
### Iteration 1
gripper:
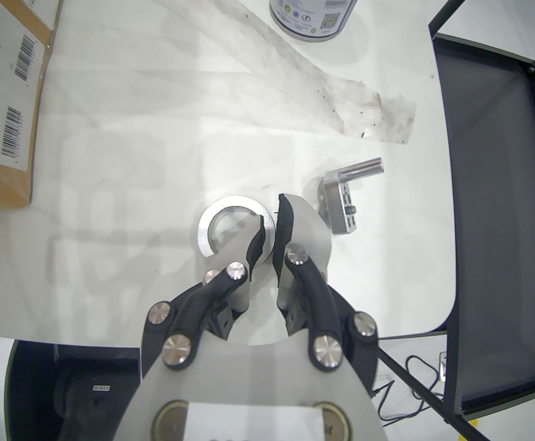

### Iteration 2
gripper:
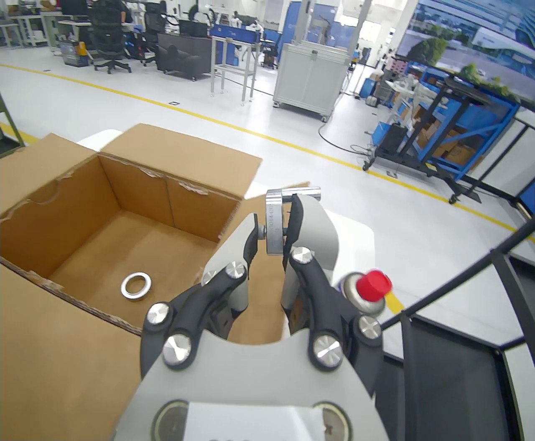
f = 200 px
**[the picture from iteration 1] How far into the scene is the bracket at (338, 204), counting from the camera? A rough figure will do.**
0.12 m or so.

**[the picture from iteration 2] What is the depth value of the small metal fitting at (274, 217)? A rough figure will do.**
Close to 0.12 m.

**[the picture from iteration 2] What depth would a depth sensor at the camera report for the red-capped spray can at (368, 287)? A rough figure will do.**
Roughly 0.24 m.

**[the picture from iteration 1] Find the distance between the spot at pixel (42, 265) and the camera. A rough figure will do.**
Estimated at 0.13 m.

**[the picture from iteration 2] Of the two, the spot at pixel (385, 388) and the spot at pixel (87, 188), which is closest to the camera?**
The spot at pixel (87, 188) sits closer.

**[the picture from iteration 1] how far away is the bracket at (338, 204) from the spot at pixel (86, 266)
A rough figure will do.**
Roughly 0.17 m in a straight line.

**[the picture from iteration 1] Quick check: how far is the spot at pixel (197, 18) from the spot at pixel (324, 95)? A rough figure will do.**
About 0.12 m.

